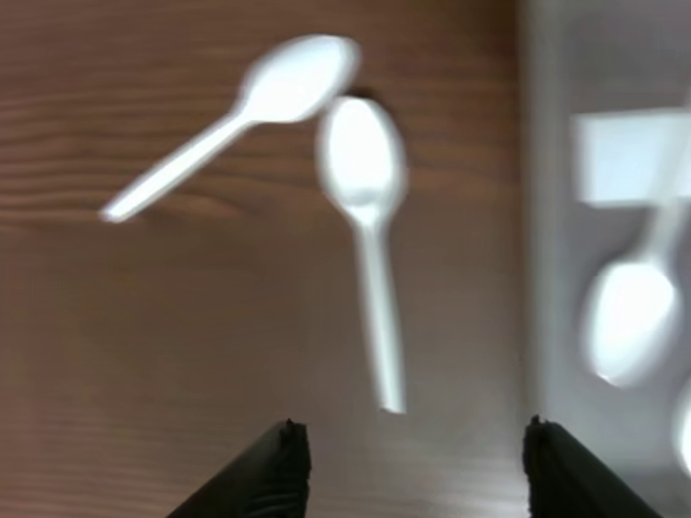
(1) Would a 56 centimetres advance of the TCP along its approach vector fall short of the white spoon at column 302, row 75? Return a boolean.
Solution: False
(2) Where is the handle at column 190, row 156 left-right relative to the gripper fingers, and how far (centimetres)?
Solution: 12.5 centimetres to the left
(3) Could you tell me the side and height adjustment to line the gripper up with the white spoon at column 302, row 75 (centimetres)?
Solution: 5.9 centimetres to the left; 2.9 centimetres up
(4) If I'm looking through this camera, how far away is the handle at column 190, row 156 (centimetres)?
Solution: Around 31.3 centimetres
